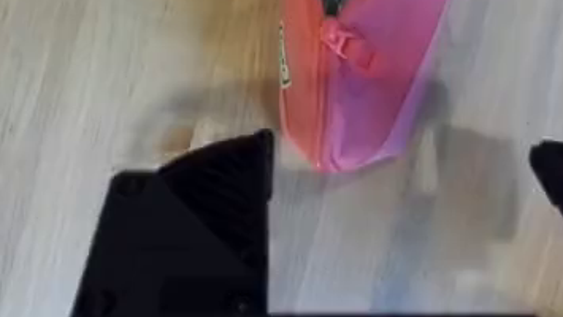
From where the picture was taken, the bag near x=382, y=13 is about 29.3 centimeters away.
The distance from the camera to the point at x=173, y=32 is 37.1 centimeters.
From the look of it, the point at x=22, y=100 is 37.6 centimeters from the camera.
Looking through the camera, the point at x=547, y=113 is about 36.3 centimeters away.
From the viewpoint of this photo, the point at x=37, y=129 is 37.6 centimeters away.
